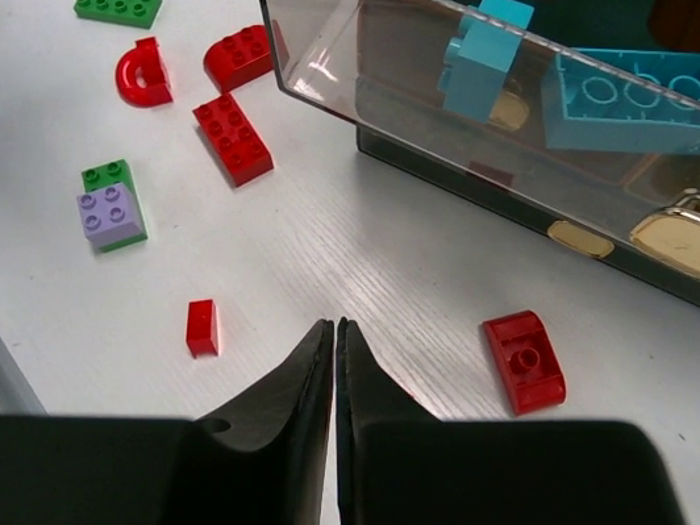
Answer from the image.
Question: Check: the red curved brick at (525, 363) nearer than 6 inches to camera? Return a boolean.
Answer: false

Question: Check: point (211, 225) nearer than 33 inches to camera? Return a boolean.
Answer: true

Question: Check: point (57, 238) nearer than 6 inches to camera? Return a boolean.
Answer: false

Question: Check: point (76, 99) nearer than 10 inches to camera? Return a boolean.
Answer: false

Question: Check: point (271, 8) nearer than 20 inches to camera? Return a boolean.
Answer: true

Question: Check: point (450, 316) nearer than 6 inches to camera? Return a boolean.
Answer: false

